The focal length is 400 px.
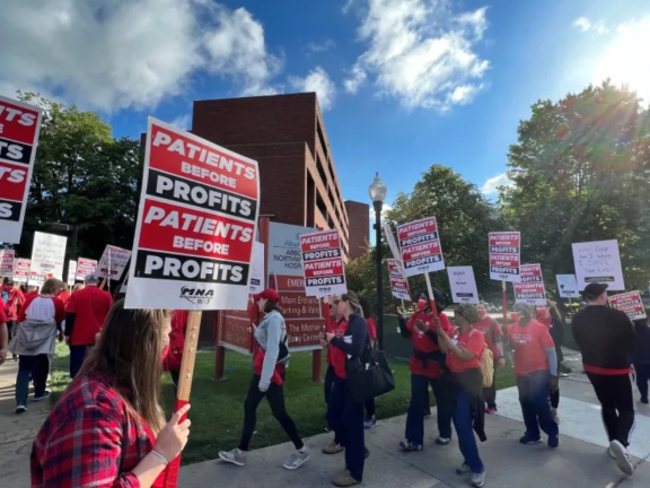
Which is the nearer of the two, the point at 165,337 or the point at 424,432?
the point at 165,337

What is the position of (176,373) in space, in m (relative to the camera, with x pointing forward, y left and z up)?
(6.63, 2.46, -2.13)

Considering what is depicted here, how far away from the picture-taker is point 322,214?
35.0 metres

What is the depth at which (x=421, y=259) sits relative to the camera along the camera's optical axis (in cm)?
684

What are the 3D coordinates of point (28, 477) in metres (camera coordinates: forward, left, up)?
(4.32, 3.21, -2.53)

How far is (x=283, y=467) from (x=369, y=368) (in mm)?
1556

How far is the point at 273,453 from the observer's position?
5.02 meters

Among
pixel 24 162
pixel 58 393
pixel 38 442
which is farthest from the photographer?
pixel 58 393

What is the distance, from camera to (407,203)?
87.9ft

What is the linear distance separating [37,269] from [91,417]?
1087 centimetres

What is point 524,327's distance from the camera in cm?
591

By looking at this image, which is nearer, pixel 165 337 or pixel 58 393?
pixel 165 337

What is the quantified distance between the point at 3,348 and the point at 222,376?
4500 mm

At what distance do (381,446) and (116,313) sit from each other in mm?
4627

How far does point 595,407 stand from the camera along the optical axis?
7.54 metres

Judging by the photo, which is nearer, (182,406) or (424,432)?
(182,406)

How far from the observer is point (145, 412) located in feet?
5.17

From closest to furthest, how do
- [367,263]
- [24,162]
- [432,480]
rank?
[24,162]
[432,480]
[367,263]

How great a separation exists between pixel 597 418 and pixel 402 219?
19860 mm

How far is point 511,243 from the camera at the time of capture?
9.20 m

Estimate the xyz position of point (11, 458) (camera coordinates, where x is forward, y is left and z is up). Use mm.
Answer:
(4721, 3713, -2533)

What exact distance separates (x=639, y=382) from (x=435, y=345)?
560 cm

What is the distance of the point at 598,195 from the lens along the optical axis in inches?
940
